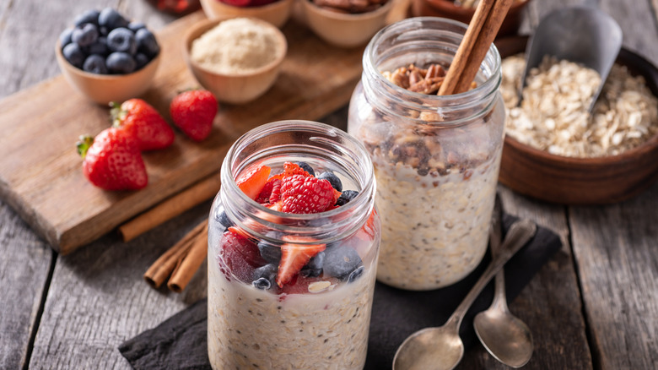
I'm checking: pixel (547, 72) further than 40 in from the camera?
Nope
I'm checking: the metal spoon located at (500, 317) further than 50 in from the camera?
Nope
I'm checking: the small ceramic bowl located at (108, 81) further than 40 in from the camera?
Nope
